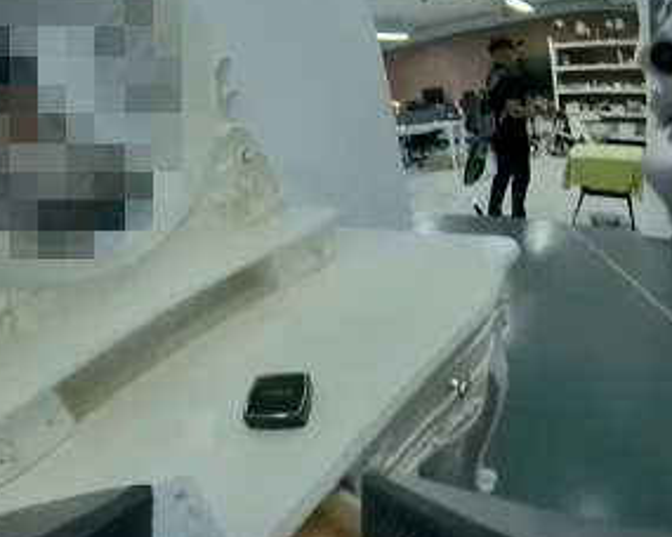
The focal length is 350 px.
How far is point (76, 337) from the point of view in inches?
15.28

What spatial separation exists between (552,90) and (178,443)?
6500 mm

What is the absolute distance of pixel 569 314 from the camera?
5.209 ft

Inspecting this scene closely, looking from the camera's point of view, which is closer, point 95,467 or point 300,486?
point 300,486

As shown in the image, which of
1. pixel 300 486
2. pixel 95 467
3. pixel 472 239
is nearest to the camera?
pixel 300 486

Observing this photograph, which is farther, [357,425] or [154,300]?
[154,300]

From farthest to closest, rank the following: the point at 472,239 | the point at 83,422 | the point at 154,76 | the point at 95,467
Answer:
the point at 472,239 → the point at 154,76 → the point at 83,422 → the point at 95,467

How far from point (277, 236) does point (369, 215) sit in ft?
1.441

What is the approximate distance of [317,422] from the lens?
330 millimetres

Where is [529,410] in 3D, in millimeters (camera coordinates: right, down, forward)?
(688, 474, 1148)

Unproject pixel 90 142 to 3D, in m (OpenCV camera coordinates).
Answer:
(-0.354, -0.200, 0.441)

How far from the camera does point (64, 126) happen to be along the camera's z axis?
409mm

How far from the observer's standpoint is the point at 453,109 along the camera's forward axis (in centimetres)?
513.4

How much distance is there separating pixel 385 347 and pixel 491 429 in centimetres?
52.6

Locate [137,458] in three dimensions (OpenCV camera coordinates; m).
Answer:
(-0.205, 0.203, 0.307)

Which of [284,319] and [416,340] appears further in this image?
[284,319]

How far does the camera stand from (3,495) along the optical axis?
251mm

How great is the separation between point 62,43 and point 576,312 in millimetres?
2021

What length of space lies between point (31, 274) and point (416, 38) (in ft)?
19.776

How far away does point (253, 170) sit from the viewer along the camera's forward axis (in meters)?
0.659

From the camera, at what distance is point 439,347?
0.404 meters

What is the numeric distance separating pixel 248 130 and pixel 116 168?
10.27 inches

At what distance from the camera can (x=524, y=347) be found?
1.447 m
